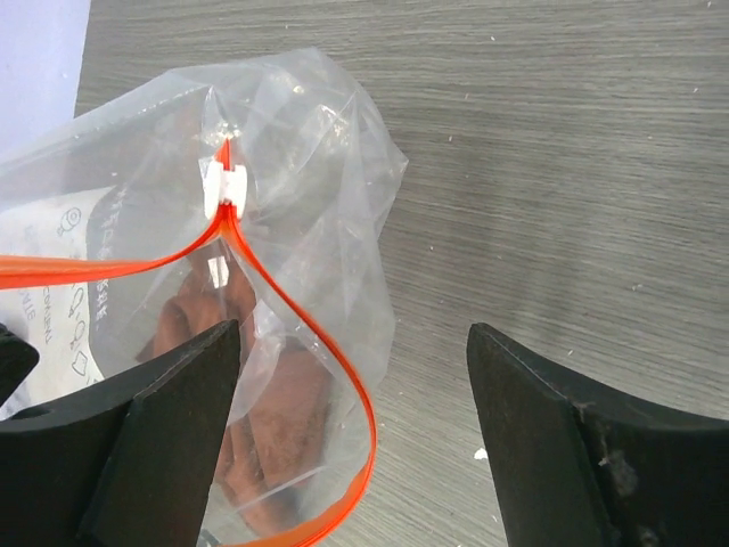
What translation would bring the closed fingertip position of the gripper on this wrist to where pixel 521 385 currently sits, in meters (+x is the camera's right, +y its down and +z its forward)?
(0.038, 0.006, -0.050)

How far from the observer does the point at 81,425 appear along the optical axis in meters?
0.065

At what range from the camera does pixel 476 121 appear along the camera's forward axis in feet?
0.907

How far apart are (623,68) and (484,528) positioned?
0.272 meters

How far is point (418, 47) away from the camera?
0.298 metres

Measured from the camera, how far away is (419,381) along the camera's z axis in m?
0.295

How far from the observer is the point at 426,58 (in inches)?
11.62

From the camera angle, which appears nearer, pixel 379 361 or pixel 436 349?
pixel 436 349

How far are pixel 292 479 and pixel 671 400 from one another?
9.85 inches

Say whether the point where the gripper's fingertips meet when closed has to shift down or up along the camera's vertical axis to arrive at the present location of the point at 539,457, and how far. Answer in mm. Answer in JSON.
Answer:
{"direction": "down", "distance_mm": 19}

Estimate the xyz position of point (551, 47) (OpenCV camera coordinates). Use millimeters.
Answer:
(110, -132, 252)

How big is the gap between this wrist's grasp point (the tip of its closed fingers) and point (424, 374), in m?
0.157

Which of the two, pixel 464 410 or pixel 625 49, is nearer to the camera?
pixel 625 49

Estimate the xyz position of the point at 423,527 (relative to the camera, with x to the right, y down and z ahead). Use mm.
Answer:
(43, 163, 292)

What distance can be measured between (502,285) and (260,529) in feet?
0.852

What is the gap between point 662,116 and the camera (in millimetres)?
224

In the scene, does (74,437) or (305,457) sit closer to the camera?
(74,437)

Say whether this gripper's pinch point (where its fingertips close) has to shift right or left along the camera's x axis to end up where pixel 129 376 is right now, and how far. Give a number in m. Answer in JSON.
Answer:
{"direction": "left", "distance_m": 0.047}

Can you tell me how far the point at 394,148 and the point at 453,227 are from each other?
0.070m

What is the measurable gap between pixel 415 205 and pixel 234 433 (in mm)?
213

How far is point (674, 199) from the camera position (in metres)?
0.221

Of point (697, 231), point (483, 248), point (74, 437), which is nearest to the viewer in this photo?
point (74, 437)

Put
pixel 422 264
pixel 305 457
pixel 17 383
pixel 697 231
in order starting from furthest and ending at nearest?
1. pixel 305 457
2. pixel 422 264
3. pixel 697 231
4. pixel 17 383

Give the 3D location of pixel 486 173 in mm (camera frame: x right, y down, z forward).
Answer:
(78, -64, 272)

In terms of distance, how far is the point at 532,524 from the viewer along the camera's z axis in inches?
3.71

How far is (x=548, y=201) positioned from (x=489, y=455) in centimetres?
17.4

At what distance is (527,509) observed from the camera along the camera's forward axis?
96mm
